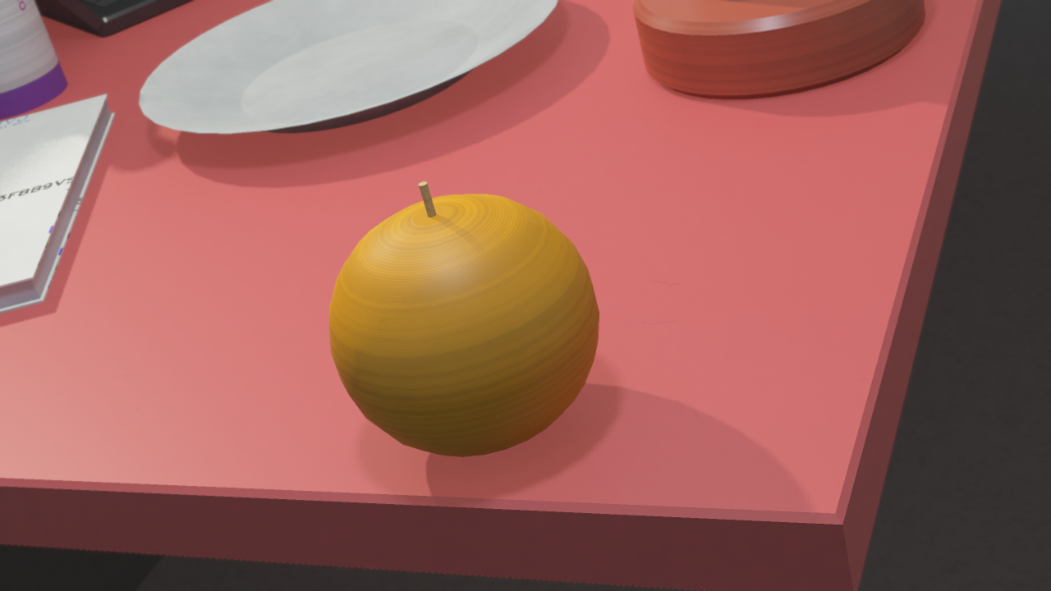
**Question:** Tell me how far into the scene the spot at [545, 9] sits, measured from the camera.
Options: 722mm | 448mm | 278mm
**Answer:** 722mm

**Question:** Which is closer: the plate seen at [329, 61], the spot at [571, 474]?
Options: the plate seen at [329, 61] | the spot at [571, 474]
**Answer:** the spot at [571, 474]

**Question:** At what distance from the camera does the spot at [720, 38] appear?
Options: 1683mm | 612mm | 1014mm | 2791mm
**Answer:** 612mm

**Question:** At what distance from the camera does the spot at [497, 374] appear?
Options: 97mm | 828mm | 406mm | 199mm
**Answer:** 406mm

